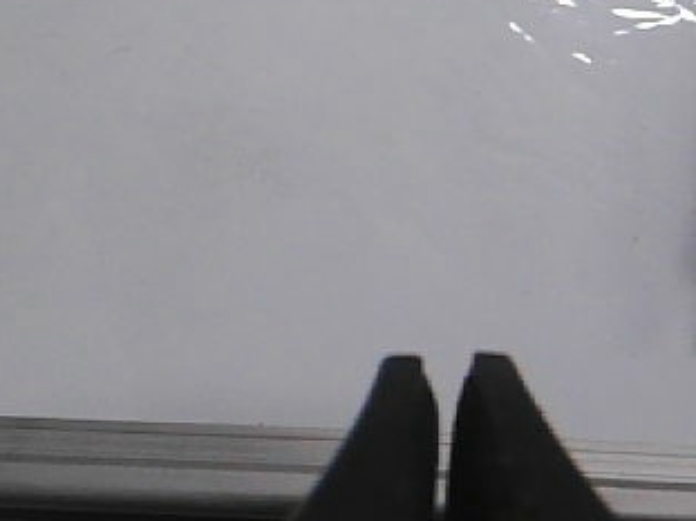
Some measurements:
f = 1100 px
As far as I can tell, the point at 236,419 is 29.3 centimeters from the camera.
The point at 676,144 appears at a camera distance of 29.9 centimeters.
The point at 477,463 is at a depth of 9.3 centimeters.
In this photo, of the point at 654,387 and the point at 540,468, the more distant one is the point at 654,387.
